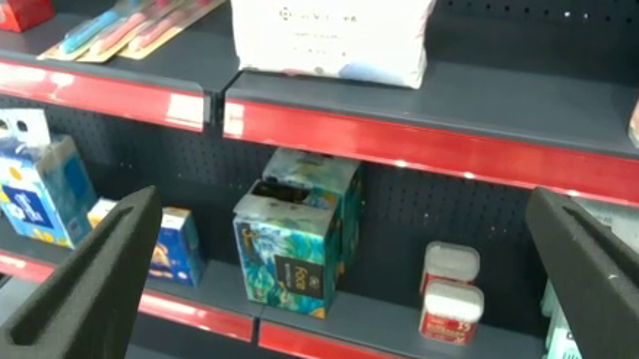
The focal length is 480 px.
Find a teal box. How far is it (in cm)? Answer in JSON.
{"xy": [37, 178], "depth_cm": 72.7}
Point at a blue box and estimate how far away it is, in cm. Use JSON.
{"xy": [176, 264], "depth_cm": 74.5}
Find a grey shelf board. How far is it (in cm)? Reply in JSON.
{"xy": [192, 66], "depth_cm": 51.6}
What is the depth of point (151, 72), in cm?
50.6
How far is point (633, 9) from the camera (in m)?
0.564
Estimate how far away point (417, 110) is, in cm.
45.5
